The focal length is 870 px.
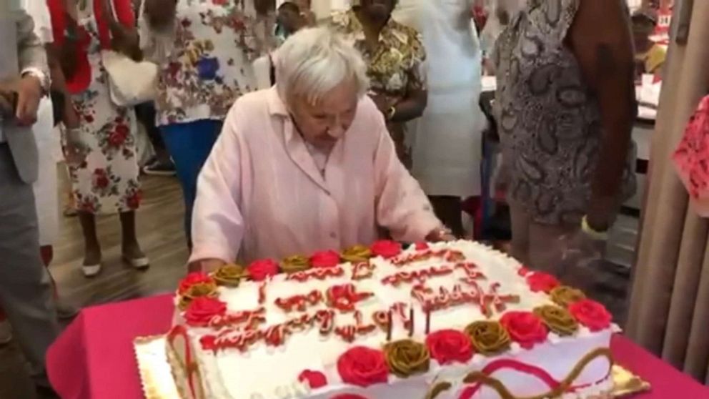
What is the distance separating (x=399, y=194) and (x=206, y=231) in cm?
48

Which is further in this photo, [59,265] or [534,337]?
[59,265]

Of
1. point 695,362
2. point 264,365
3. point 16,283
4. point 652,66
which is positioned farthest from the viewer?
point 652,66

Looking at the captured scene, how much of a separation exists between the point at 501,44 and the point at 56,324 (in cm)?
159

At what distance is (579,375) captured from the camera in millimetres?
1437

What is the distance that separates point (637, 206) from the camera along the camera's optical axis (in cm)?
400

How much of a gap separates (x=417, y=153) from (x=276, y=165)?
1446 millimetres

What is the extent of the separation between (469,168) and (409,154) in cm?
27

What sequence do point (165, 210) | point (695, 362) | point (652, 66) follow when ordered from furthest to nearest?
1. point (165, 210)
2. point (652, 66)
3. point (695, 362)

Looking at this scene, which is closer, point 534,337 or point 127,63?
point 534,337

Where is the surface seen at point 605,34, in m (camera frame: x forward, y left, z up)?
(1.91, -0.55, 0.36)

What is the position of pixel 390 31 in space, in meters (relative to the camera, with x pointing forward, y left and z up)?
(3.00, -0.12, 0.58)

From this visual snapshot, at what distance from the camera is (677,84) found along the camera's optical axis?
6.03 ft

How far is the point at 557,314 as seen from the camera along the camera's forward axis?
146 centimetres

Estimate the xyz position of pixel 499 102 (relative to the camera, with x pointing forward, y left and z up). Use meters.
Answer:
(2.23, -0.37, 0.25)

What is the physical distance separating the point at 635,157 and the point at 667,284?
0.41 metres

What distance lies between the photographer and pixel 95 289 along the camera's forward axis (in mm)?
3633

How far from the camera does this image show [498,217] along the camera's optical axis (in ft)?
12.3

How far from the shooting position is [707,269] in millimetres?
1766

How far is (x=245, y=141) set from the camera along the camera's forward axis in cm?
205

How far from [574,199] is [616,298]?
97 cm

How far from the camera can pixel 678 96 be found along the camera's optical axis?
5.93 ft

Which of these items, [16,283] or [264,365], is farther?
[16,283]
